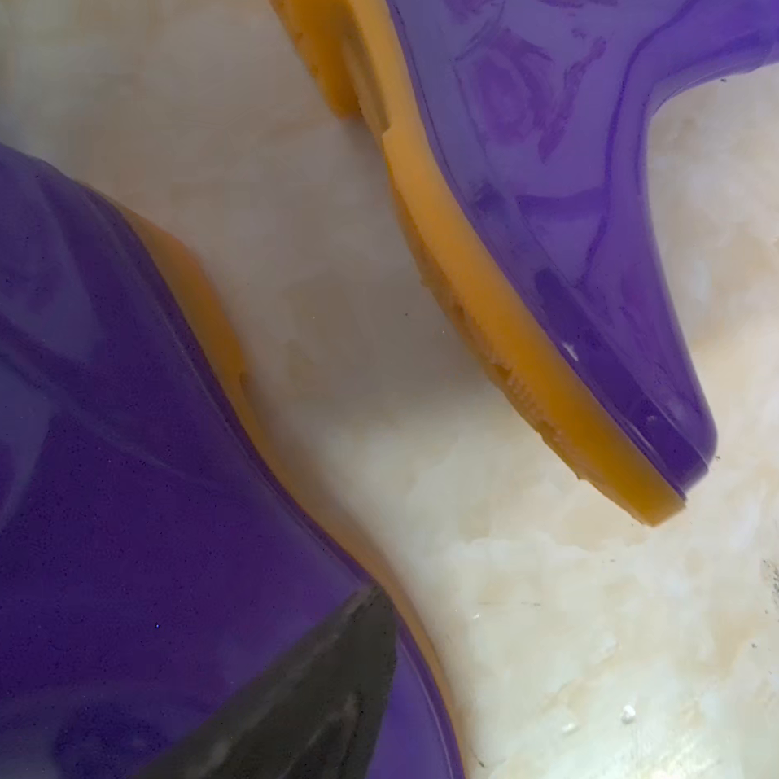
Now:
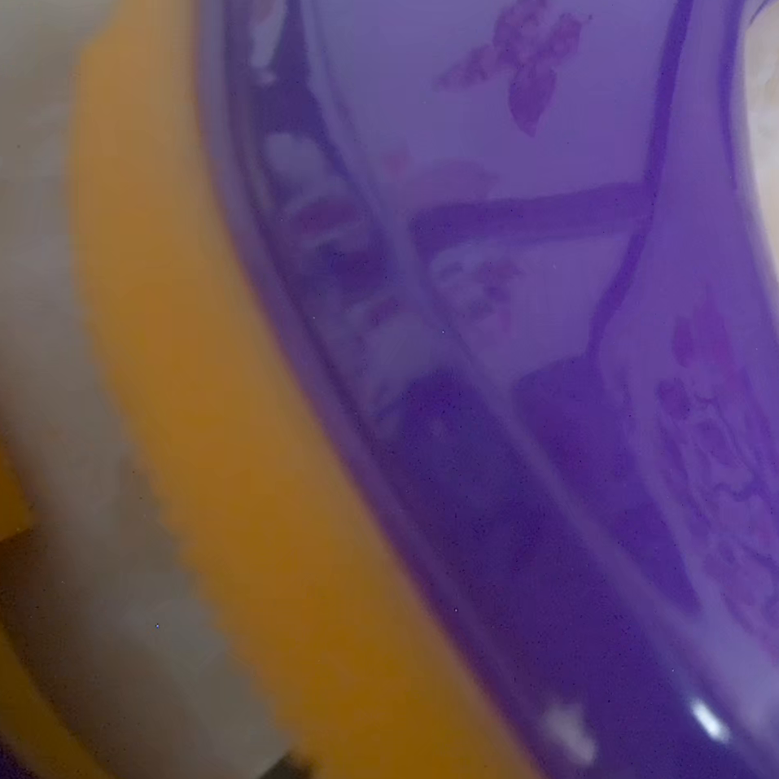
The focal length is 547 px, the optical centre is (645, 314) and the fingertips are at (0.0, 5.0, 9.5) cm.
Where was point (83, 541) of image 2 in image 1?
[269, 384]
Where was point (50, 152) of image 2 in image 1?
[250, 164]
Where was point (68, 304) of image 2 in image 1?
[260, 252]
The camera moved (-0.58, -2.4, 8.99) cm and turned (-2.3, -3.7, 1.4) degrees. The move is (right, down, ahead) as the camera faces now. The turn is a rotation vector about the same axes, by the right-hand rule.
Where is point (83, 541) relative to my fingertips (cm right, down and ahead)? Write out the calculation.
In image 1: (269, 384)
Lens distortion: small
With the camera's turn undone = (269, 384) rotated by (2.3, 3.7, -1.4) degrees = (322, 368)
Disparity in x = 322 - 83 = 239 px
Pixels from centre = 322 - 645 = -323 px
Depth = (focal length · move right - pixels from centre · move ahead) / disparity = (547 · (-0.58) - (-323) · 8.99) / 239 = (-317.26 - (-2903.77)) / 239 = 2586.51 / 239 = 10.8 cm
Right of the camera ≈ -11.1 cm
Down from the camera ≈ 4.2 cm
Offset = (right, down, depth) - fingertips = (-11.1, 4.2, 10.8) - (0.0, 5.0, 9.5) = (-11.1, -0.8, 1.3) cm
Between the fingers? no
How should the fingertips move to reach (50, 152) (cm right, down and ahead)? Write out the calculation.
In image 1: (250, 164)
Lens distortion: small
With the camera's turn undone = (250, 164) rotated by (2.3, 3.7, -1.4) degrees = (294, 156)
Disparity in x = 294 - 50 = 244 px
Pixels from centre = 294 - 645 = -351 px
Depth = (focal length · move right - pixels from centre · move ahead) / disparity = (547 · (-0.58) - (-351) · 8.99) / 244 = (-317.26 - (-3155.49)) / 244 = 2838.23 / 244 = 11.6 cm
Right of the camera ≈ -12.7 cm
Down from the camera ≈ -3.2 cm
Offset = (right, down, depth) - fingertips = (-12.7, -3.2, 11.6) - (0.0, 5.0, 9.5) = (-12.7, -8.2, 2.1) cm
Between the fingers? no
